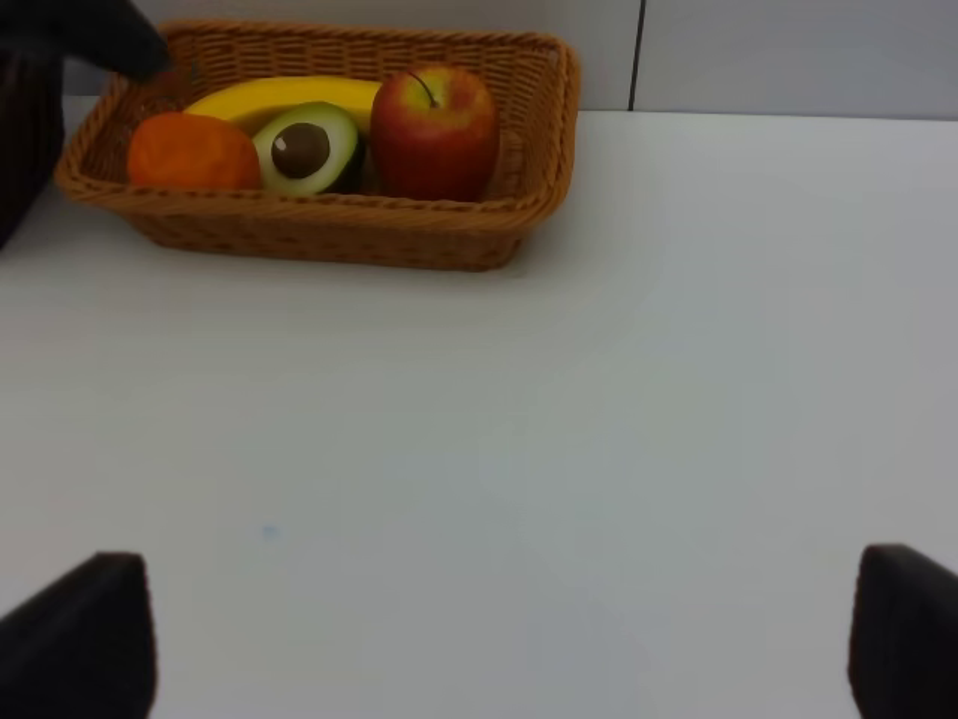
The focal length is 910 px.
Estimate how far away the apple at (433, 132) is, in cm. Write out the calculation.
Real size ≈ 8.0 cm
Edges: (370, 130), (499, 135)
Apparent size = √((499 - 370)² + (135 - 130)²) = 129 px
Distance = focal length × real size / apparent size = 910 × 8.0 / 129 = 56.4 cm
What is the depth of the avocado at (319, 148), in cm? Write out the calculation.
Real size ≈ 6.7 cm
Edges: (259, 154), (365, 144)
Apparent size = √((365 - 259)² + (154 - 144)²) = 106 px
Distance = focal length × real size / apparent size = 910 × 6.7 / 106 = 57.5 cm
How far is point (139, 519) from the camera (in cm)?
44.8
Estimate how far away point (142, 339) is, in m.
0.528
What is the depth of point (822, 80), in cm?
68.1
